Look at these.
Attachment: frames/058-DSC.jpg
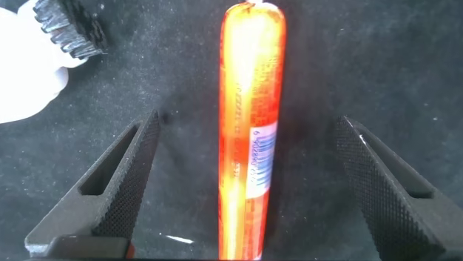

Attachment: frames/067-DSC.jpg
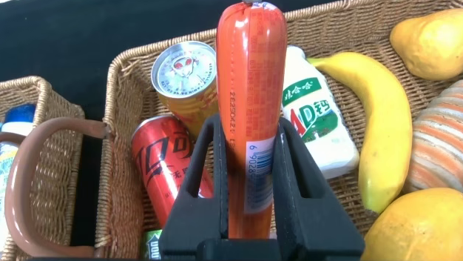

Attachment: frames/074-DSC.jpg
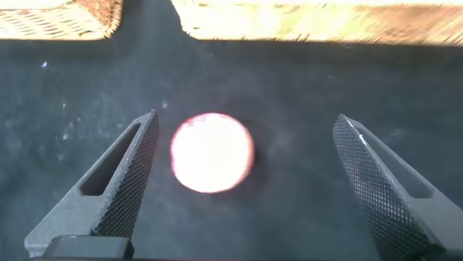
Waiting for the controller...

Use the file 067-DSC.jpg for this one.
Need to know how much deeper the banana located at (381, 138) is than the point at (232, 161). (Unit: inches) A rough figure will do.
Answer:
4 in.
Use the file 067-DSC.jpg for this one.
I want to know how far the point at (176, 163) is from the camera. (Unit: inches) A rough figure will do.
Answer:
8 in.
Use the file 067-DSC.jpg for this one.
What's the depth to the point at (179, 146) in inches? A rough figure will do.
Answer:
9 in.
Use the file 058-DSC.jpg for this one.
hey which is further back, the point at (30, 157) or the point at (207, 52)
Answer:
The point at (30, 157).
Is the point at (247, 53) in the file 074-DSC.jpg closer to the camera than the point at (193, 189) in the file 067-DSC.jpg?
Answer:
No.
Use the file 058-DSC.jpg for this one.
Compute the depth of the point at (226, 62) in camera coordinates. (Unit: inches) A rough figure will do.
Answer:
4 in.
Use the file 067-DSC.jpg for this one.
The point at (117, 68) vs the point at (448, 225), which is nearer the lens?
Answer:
The point at (448, 225).
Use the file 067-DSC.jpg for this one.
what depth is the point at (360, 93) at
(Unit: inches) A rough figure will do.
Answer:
10 in.
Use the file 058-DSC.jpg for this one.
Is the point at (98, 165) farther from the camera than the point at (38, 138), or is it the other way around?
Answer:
The point at (38, 138).
